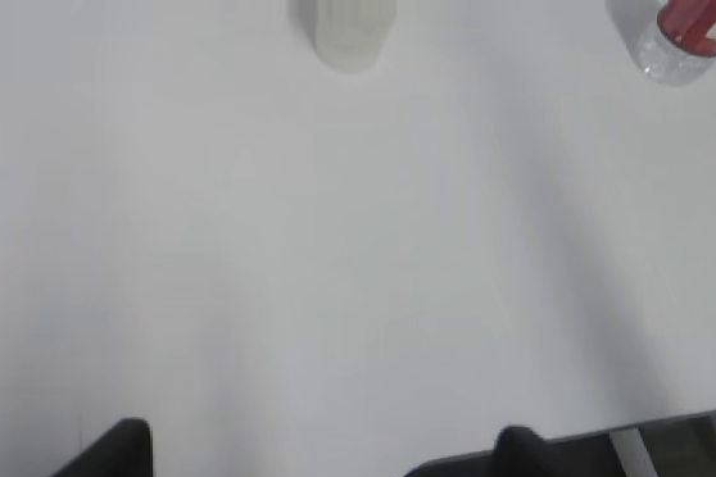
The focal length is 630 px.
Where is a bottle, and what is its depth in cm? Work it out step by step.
Location: (352, 26)
Opposite edges: (316, 36), (386, 36)
Span in pixels = 386 - 316 = 70 px
Physical span ≈ 5.4 cm
Distance = focal length × physical span / span in pixels = 630 × 5.4 / 70 = 48.6 cm
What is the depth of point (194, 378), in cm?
35.5
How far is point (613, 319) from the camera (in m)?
0.415
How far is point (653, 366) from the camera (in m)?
0.401
